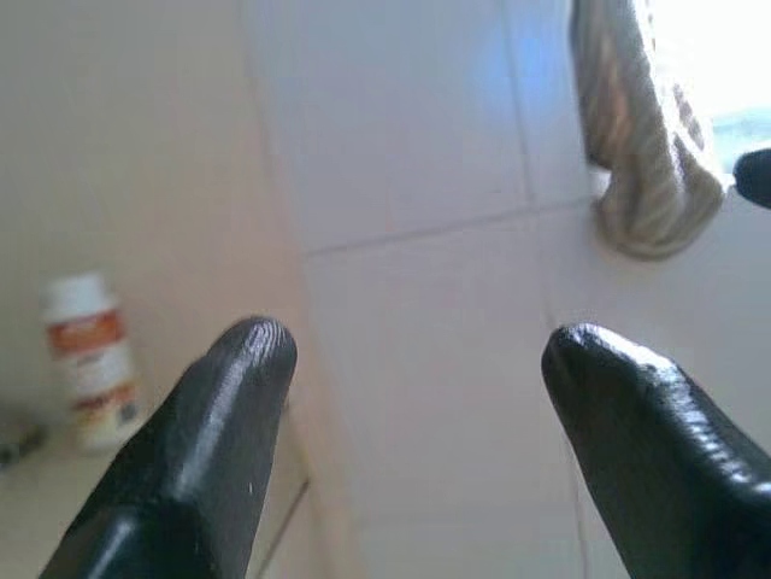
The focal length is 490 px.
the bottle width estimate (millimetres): 65
